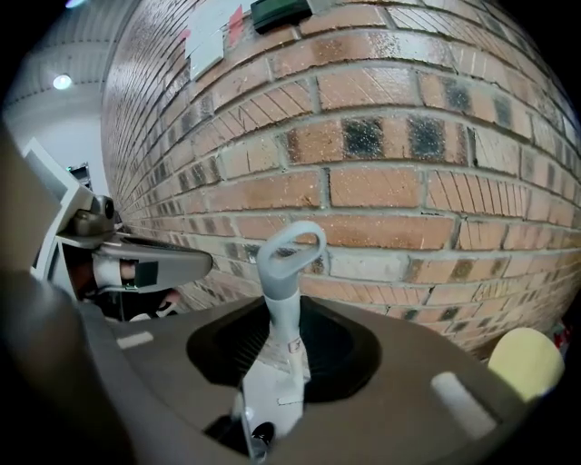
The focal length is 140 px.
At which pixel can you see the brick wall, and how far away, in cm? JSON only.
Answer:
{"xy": [390, 136], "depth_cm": 11.5}

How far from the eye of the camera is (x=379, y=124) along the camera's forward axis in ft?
0.377

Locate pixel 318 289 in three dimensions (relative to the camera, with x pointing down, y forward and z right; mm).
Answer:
(114, 249, 53)

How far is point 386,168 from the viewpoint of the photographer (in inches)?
5.20

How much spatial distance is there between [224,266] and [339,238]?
310 mm

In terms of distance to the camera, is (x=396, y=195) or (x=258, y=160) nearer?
(x=396, y=195)

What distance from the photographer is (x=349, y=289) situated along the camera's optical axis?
223 millimetres

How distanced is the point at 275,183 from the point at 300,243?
101 mm

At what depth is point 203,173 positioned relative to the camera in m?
0.239

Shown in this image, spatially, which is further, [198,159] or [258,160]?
[198,159]

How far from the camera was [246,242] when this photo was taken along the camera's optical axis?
10.68 inches

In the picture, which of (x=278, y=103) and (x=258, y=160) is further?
(x=258, y=160)

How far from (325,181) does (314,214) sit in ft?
0.161

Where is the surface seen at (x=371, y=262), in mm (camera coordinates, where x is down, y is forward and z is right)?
(48, 186, 122)

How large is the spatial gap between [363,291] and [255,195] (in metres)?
0.249

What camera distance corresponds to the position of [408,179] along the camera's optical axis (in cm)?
12.6

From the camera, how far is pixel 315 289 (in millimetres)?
252

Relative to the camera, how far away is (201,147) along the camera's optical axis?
0.708 feet
